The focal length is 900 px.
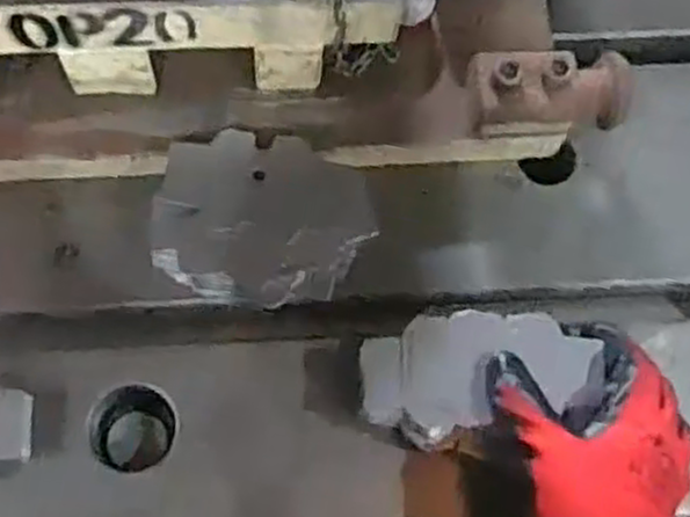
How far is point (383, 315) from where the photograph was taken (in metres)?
0.546

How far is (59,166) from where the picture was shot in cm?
55.2

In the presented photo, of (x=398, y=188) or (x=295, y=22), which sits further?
(x=398, y=188)

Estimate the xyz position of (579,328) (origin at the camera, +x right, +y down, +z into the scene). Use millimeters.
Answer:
(138, 41, 537)

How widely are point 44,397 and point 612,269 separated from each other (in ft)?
1.178

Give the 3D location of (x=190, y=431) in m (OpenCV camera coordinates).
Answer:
(-0.094, 0.106, 0.548)

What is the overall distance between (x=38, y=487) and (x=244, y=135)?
241 mm

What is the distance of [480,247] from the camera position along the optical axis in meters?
0.571

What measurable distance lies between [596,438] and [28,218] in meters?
0.360

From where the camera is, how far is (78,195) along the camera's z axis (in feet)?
1.828

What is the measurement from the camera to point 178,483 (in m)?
0.542

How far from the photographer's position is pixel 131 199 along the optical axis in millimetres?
557

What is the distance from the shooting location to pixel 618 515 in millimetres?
444

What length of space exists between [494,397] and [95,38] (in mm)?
294

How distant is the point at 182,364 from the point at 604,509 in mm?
257

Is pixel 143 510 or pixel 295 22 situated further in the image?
pixel 143 510

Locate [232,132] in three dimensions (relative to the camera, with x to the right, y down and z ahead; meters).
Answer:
(-0.066, -0.074, 0.526)

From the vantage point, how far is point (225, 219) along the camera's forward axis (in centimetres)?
51.6

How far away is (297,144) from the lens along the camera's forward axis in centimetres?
53.4

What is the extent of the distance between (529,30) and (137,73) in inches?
10.01
